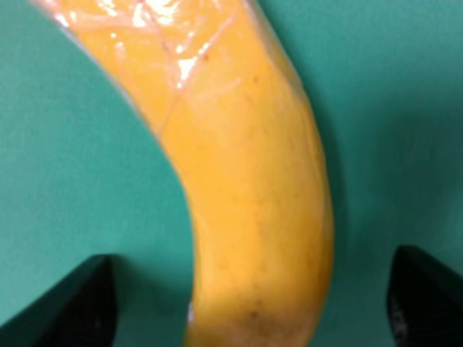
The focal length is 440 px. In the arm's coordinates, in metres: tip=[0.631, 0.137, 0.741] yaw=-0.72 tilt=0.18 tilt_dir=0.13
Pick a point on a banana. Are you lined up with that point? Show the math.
Banana: pixel (205, 70)
Spot straight below the gripper: (247, 282)
Error right in the image ≈ -0.011 m
Error up in the image ≈ 0.060 m
Image right, in the arm's axes = (cos(yaw), sin(yaw)) = (cos(-0.72), sin(-0.72)) = (0.752, -0.659)
Image up, in the arm's axes = (-sin(yaw), cos(yaw)) = (0.659, 0.752)
Move = error right · image right + error up · image up = -0.011 · (0.752, -0.659) + 0.060 · (0.659, 0.752) = (0.031, 0.052) m
Goal = tip + move = (0.631, 0.137) + (0.031, 0.052) = (0.662, 0.189) m
Distance to move = √(0.031² + 0.052²) = 0.061 m
Lined up (within 0.02 m)? 0.061 ≥ 0.02, so no
